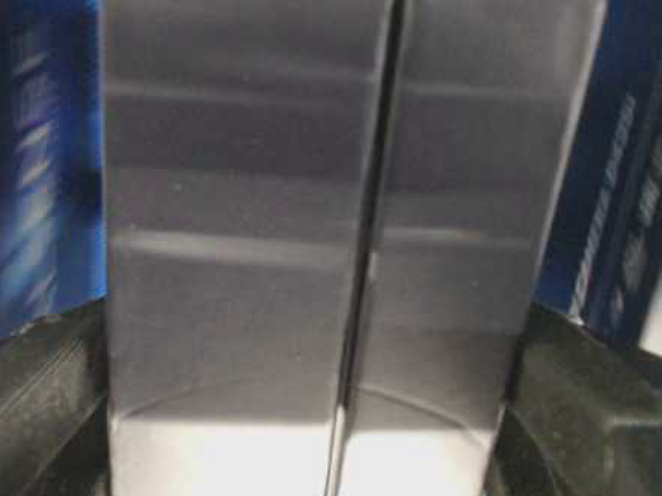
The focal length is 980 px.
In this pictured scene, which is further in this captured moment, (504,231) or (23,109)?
(23,109)

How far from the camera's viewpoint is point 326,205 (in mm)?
112

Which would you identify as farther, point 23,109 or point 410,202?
point 23,109

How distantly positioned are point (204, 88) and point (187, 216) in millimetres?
16

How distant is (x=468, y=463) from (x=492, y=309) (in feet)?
0.08

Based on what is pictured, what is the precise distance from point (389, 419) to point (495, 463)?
0.02 metres

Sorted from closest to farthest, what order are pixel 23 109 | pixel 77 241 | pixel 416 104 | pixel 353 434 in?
pixel 416 104, pixel 353 434, pixel 23 109, pixel 77 241

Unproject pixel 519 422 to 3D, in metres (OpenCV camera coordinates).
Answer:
(0.025, 0.023, 0.131)

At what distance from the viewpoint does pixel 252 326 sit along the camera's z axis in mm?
120

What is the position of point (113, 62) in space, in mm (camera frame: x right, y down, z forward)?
(-23, -19, 103)

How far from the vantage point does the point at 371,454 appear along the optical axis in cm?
13.0

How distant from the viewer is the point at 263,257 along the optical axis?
11.5cm

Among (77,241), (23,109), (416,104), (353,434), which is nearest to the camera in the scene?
(416,104)

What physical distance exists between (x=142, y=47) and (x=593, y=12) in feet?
0.15

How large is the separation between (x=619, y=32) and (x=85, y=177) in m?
0.11

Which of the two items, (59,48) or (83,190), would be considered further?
(83,190)

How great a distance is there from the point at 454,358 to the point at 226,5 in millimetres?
52

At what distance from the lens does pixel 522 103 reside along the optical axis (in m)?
0.11

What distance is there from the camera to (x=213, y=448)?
12.9cm

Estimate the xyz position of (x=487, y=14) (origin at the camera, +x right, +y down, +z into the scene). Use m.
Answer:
(0.016, -0.024, 0.102)

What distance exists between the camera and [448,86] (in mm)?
106

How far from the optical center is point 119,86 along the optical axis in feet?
0.34

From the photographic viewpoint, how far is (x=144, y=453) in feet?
0.42
